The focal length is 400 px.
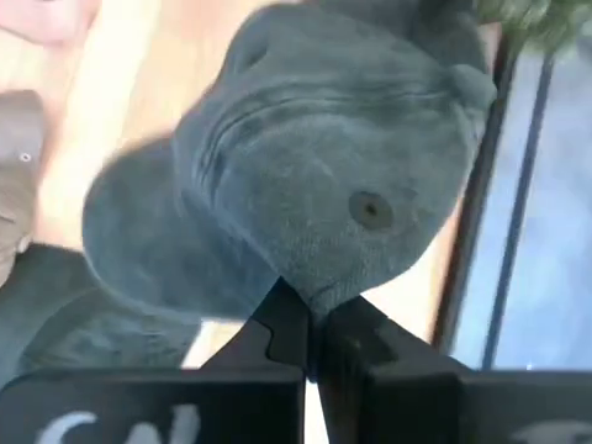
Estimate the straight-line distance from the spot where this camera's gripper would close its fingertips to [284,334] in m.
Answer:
0.04

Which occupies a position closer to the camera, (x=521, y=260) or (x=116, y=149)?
(x=116, y=149)

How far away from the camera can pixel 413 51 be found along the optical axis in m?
0.12

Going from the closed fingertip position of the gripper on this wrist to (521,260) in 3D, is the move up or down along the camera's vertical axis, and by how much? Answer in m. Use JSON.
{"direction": "down", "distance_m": 0.161}

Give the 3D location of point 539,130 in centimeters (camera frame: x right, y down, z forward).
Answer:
(113.6, -43.2, 196.4)

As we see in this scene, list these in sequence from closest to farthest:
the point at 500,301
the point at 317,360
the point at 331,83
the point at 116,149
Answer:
the point at 317,360 → the point at 331,83 → the point at 116,149 → the point at 500,301

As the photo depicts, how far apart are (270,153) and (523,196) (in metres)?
2.11

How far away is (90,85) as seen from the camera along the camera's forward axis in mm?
342

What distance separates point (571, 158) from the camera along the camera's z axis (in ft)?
6.80

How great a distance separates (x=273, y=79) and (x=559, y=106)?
2.37m

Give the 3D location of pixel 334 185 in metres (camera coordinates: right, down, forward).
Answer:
(0.009, -0.009, 0.099)

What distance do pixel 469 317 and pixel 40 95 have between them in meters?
1.83

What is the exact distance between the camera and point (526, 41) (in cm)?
41.5

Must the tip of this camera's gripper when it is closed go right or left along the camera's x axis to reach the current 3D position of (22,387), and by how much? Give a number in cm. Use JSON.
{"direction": "left", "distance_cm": 2.4}

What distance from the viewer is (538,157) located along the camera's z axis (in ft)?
6.45

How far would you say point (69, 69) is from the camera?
33.3cm

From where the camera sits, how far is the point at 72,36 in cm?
33.3

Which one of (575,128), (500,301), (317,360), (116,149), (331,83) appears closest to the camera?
(317,360)

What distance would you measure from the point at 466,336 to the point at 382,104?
1.89 metres

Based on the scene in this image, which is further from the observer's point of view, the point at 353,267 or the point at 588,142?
the point at 588,142

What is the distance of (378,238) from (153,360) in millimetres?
321

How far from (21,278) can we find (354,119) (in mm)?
312

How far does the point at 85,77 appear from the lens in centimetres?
34.0

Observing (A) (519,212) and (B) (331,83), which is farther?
(A) (519,212)

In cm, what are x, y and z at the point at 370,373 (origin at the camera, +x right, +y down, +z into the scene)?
(1.0, 2.1, 5.8)

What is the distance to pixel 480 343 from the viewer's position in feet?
5.98

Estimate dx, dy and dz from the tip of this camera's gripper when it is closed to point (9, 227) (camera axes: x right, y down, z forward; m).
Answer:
(-0.226, -0.014, 0.183)
